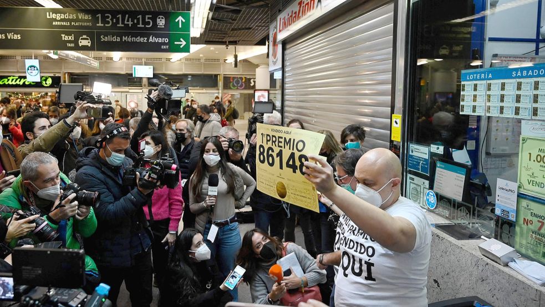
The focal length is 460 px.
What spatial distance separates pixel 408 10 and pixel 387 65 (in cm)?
65

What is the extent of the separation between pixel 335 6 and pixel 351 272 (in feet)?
13.5

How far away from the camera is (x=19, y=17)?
7.29 m

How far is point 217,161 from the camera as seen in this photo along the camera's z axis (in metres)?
4.13

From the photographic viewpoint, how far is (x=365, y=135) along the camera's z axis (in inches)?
201

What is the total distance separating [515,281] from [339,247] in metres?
1.14

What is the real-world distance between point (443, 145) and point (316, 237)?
160cm

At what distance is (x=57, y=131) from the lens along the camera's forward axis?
416 cm

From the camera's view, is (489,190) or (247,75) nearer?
(489,190)

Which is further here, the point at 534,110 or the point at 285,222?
the point at 285,222

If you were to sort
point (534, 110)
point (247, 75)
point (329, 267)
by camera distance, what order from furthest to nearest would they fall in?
point (247, 75) → point (329, 267) → point (534, 110)

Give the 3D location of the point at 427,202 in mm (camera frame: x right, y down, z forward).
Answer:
(1346, 423, 3947)

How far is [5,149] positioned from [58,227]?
5.53 ft

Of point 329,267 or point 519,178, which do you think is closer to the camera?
point 519,178

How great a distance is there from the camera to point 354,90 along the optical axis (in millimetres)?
5527

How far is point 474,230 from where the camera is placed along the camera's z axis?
3.37 meters

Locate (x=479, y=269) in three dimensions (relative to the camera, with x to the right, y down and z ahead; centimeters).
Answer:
(132, 74, 291)

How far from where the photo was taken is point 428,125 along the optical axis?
4.06 m

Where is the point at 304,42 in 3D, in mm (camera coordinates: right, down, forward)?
(548, -1889, 7758)

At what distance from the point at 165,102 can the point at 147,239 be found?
6.15ft

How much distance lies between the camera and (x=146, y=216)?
160 inches

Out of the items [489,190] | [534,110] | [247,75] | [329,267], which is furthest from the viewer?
[247,75]

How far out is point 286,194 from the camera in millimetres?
2691
